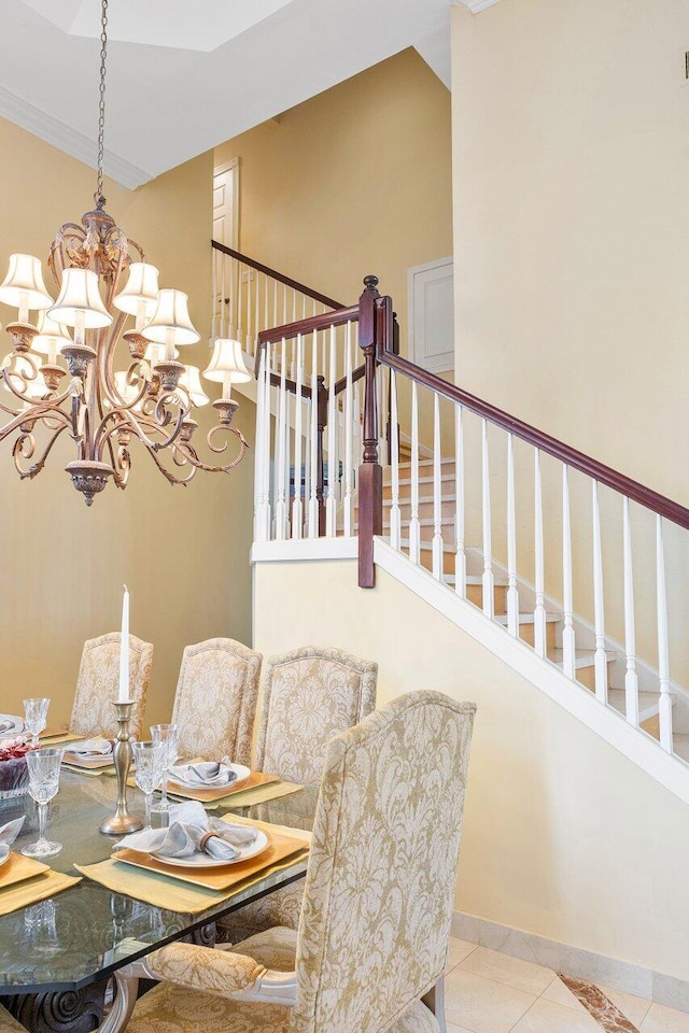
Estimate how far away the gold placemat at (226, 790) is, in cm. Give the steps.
Opposite edges: (166, 793), (279, 782)
Physical size ≈ 32.2 cm
Apparent size = √((279 - 166)² + (793 - 782)²) = 114 px
Focal length ≈ 700 px
Depth = focal length × physical size / apparent size = 700 × 32.2 / 114 = 197.7 cm
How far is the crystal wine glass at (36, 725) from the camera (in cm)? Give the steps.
Opposite edges: (36, 698), (36, 745)
Physical size ≈ 14.3 cm
Apparent size = 745 - 698 = 47 px
Depth = focal length × physical size / apparent size = 700 × 14.3 / 47 = 213.0 cm
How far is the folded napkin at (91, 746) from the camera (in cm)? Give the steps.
Opposite edges: (64, 748), (112, 746)
Physical size ≈ 16.0 cm
Apparent size = √((112 - 64)² + (748 - 746)²) = 48 px
Depth = focal length × physical size / apparent size = 700 × 16.0 / 48 = 233.3 cm
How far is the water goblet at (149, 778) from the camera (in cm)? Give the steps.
Opposite edges: (142, 741), (150, 826)
Physical size ≈ 19.5 cm
Apparent size = √((150 - 142)² + (826 - 741)²) = 85 px
Depth = focal length × physical size / apparent size = 700 × 19.5 / 85 = 160.6 cm
